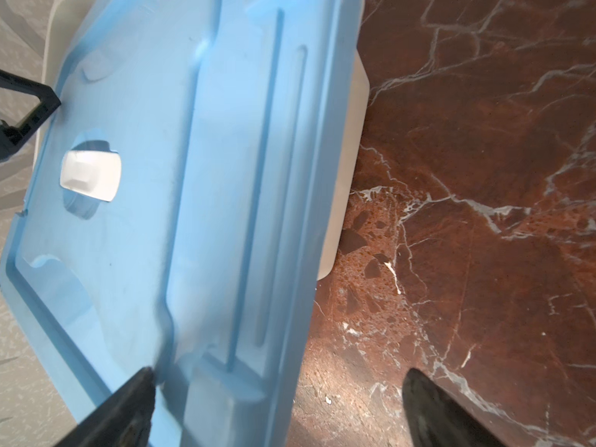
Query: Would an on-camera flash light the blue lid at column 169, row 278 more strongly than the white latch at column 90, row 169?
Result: Yes.
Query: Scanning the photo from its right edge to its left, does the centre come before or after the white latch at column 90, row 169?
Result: Before.
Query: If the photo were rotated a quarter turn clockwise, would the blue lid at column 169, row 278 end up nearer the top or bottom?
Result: Top.
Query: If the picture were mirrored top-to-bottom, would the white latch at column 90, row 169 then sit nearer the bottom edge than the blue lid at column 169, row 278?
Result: Yes.
